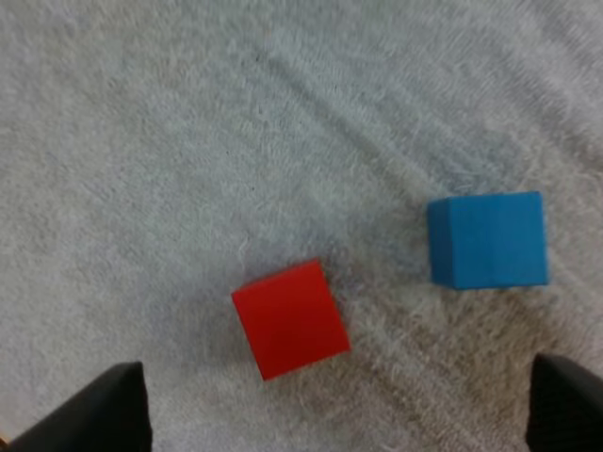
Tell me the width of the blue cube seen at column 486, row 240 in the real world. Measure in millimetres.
Around 48 mm, I'd say.

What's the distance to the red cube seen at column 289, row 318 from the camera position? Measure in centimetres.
Depth: 23.2 cm.

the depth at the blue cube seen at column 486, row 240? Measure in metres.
Approximately 0.229 m.

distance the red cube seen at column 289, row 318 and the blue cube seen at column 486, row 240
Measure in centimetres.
About 8.5 cm.

